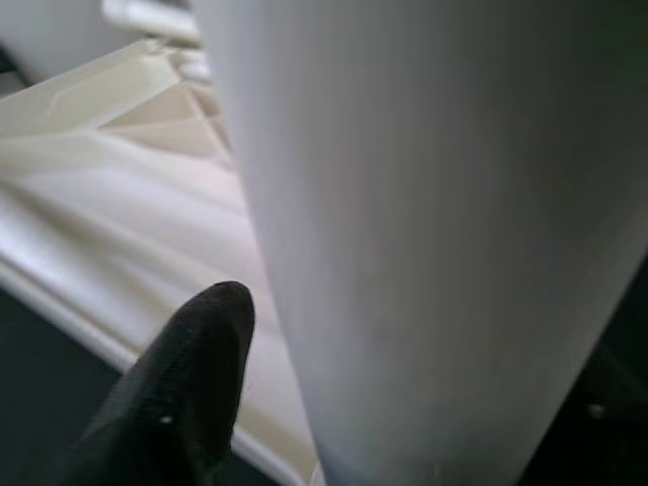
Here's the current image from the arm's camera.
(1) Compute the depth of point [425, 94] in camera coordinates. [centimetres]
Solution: 4.1 cm.
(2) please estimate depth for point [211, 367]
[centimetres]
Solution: The camera is 6.8 cm from point [211, 367].
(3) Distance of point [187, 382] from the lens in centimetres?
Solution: 6.2 cm or so.
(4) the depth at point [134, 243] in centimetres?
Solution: I'd estimate 23.1 cm.
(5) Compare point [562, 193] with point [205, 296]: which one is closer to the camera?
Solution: Going with point [562, 193].
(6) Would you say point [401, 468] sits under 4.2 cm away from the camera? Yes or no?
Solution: No.
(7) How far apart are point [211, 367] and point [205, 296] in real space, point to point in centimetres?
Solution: That's roughly 1.9 cm.
